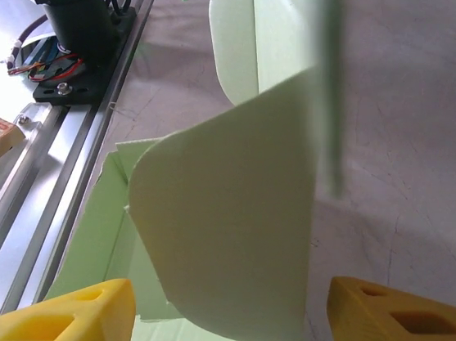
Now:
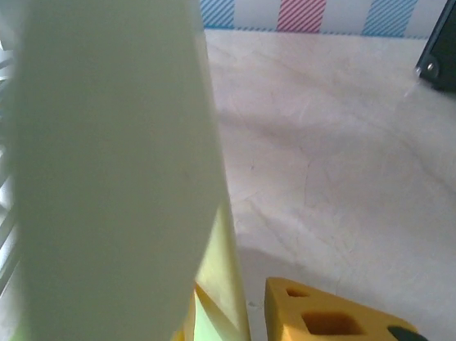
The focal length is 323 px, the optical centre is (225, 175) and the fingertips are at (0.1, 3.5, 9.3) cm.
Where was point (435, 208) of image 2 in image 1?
out of view
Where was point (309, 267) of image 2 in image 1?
[364, 205]
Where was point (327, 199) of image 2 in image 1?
[381, 135]
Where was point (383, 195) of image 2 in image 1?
[444, 129]
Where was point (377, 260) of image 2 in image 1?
[440, 196]
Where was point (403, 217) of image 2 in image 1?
out of view
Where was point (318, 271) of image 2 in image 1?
[374, 209]
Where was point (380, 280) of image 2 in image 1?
[443, 216]
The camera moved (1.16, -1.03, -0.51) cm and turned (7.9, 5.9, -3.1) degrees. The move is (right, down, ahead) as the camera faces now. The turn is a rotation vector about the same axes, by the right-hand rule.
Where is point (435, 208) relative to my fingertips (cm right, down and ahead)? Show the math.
Match in image 1: out of view, so can't triangulate
Estimated depth ≈ 28.3 cm
Right of the camera ≈ 18.6 cm
Down from the camera ≈ 2.9 cm
Offset = (right, down, depth) - fingertips = (18.6, 2.9, 28.3) - (0.1, 3.5, 9.3) = (18.5, -0.6, 19.0) cm
Is that point where the fingertips would close? no
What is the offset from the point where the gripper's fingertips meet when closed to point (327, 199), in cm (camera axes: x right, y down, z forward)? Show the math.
Match in image 1: (381, 135)
Lens distortion: small, but the shift is too small to rely on once the turn is undone
Estimated depth ≈ 28.5 cm
Right of the camera = (x - centre x) · depth / focal length = (327 - 225) · 28.5 / 323 = 9.0 cm
Down from the camera = (y - centre y) · depth / focal length = (199 - 175) · 28.5 / 323 = 2.1 cm
Offset = (right, down, depth) - fingertips = (9.0, 2.1, 28.5) - (0.1, 3.5, 9.3) = (8.9, -1.4, 19.2) cm
Is that point where the fingertips would close? no
